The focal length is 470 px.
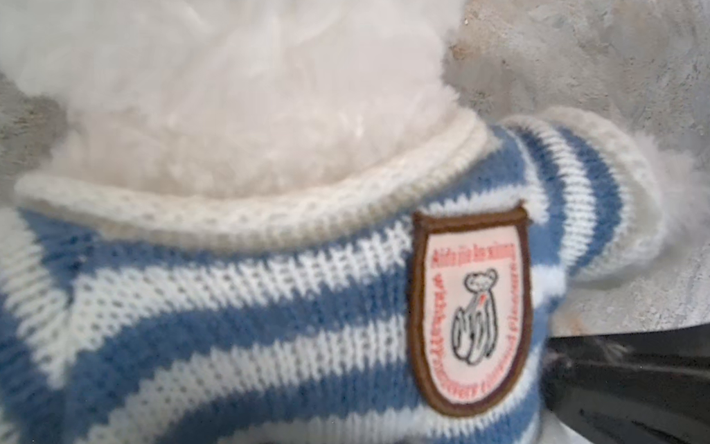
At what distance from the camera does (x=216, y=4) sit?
6.5cm

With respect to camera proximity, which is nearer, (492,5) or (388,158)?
(388,158)

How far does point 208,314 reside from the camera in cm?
7.4

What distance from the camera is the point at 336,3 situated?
0.237 ft

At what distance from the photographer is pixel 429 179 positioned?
0.278 ft

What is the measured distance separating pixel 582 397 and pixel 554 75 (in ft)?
0.447

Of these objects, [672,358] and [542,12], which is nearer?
[672,358]

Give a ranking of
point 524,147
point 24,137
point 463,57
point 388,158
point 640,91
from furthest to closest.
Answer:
point 640,91 > point 463,57 > point 24,137 > point 524,147 > point 388,158

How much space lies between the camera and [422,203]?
8.3cm

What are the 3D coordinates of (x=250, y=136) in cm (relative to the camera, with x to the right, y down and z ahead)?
(-1.7, -1.3, 7.5)

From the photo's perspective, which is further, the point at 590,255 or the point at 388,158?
the point at 590,255

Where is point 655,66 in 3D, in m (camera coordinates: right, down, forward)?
(0.146, -0.071, 0.229)

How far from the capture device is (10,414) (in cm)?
7.0

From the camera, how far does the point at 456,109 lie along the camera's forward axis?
0.315ft

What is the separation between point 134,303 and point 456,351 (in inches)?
2.18

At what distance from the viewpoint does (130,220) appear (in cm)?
7.3

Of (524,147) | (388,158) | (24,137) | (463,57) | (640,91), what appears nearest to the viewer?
(388,158)

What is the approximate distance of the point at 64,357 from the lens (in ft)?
0.233

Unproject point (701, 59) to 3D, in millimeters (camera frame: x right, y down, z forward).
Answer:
(177, -78, 242)

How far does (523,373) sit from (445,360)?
0.89 inches

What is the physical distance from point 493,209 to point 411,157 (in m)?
0.019

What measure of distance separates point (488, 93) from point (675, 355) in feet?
0.376
